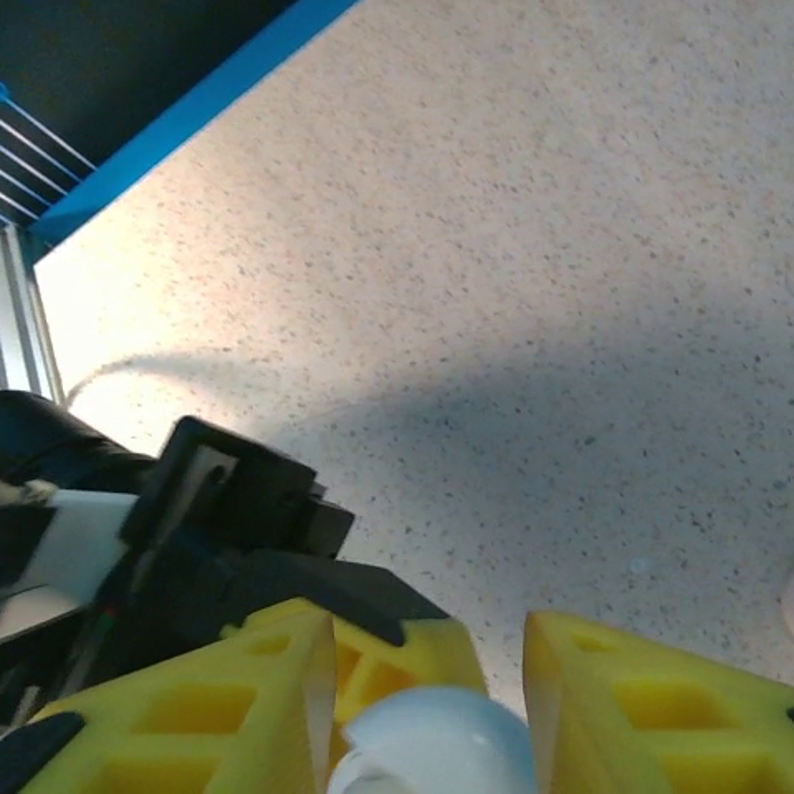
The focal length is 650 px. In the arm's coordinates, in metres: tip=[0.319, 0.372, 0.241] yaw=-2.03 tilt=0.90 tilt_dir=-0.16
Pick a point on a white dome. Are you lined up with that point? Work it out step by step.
White dome: pixel (442, 748)
Where the gripper would land, going straight down: (604, 656)
Offset right in the image ~ -0.007 m
Offset up in the image ~ -0.016 m
Image right, in the arm's axes = (cos(yaw), sin(yaw)) = (cos(-2.03), sin(-2.03)) = (-0.443, -0.896)
Image up, in the arm's axes = (-sin(yaw), cos(yaw)) = (0.896, -0.443)
Move = offset right * image right + offset up * image up = -0.007 * (-0.443, -0.896) + (-0.016) * (0.896, -0.443) = (-0.011, 0.013) m
Goal = tip + move = (0.319, 0.372) + (-0.011, 0.013) = (0.308, 0.385) m
Length of the move = sqrt((-0.011)**2 + 0.013**2) = 0.017 m
Lined up (within 0.02 m)? 0.017 < 0.02, so yes
